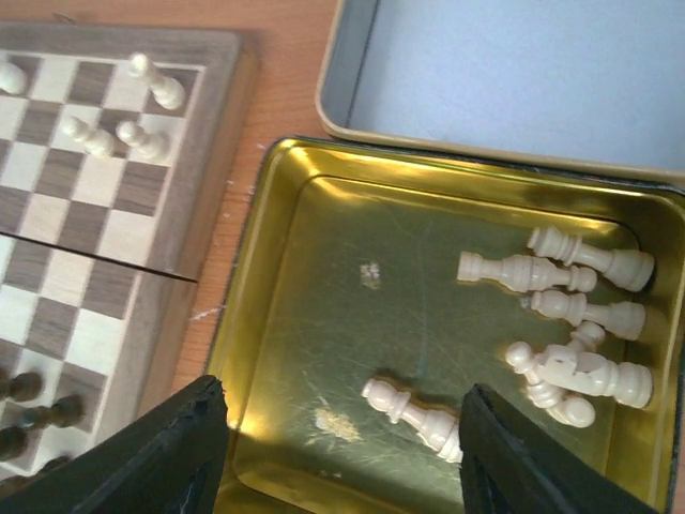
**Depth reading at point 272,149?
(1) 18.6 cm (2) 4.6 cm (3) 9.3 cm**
1

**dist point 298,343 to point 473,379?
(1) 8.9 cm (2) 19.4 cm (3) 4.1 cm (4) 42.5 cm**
1

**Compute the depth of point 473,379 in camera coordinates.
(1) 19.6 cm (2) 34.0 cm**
1

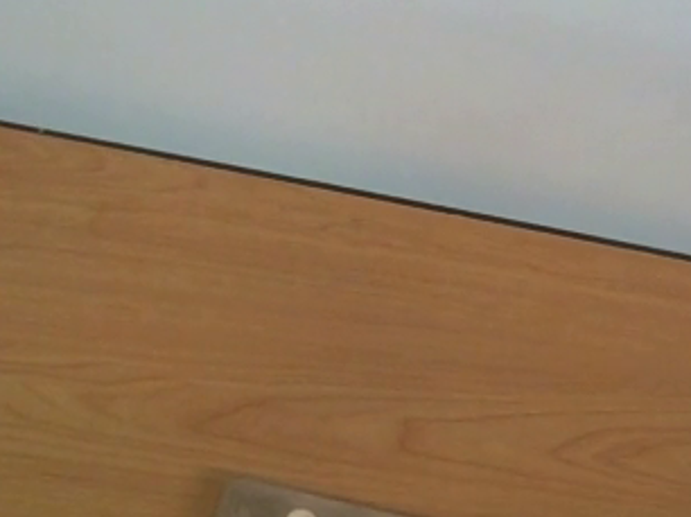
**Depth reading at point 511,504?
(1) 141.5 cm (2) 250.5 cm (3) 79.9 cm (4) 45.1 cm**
4

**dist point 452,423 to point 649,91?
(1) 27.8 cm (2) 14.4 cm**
1

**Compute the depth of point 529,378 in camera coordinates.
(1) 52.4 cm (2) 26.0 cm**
1

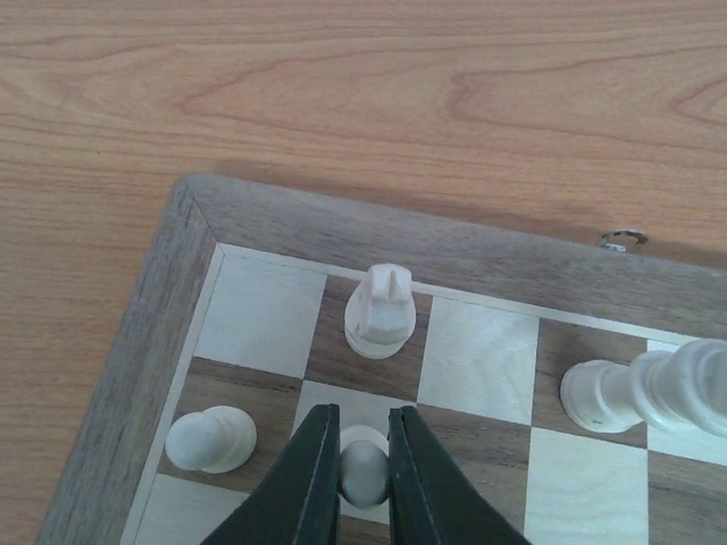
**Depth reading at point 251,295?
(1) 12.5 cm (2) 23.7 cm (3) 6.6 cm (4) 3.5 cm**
1

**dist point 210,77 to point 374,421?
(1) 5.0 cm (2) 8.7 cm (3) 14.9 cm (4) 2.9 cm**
3

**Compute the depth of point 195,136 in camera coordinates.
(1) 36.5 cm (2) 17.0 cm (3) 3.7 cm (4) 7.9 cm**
2

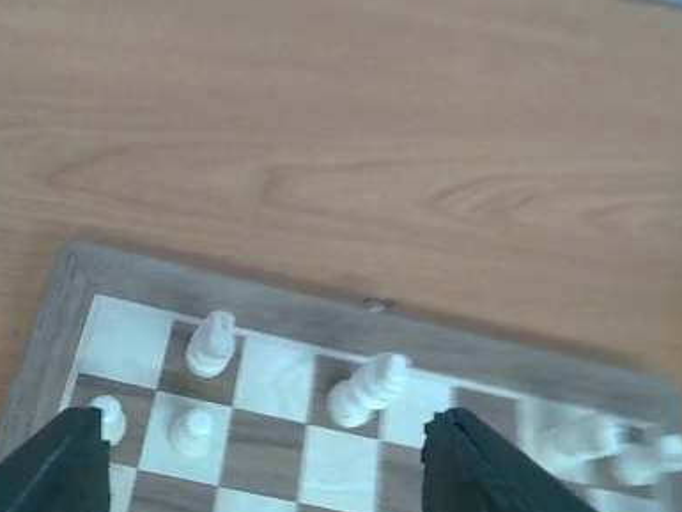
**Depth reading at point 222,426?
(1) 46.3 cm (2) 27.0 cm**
2

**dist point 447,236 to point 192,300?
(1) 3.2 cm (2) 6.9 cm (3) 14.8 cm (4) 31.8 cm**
3

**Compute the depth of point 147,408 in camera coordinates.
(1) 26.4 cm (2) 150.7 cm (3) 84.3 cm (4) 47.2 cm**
1

